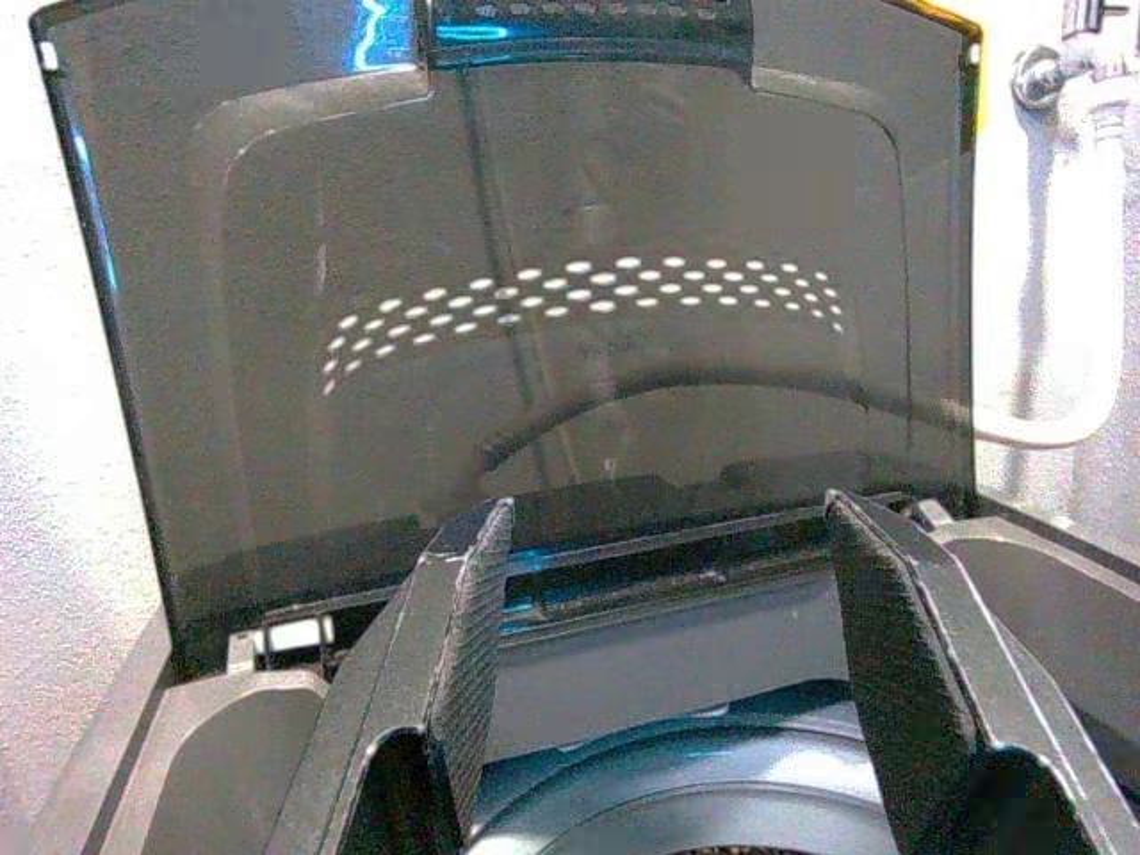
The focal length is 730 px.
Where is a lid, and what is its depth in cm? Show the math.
Location: (618, 266)
Edges: (111, 339), (972, 159)
Size in pixels = sqrt((972 - 111)**2 + (339 - 159)**2) = 880 px
Physical size ~ 42.8 cm
Distance = focal length * physical size / size in pixels = 730 * 42.8 / 880 = 35.5 cm
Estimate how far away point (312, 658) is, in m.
0.318
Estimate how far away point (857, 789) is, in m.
0.433
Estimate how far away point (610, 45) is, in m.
0.319
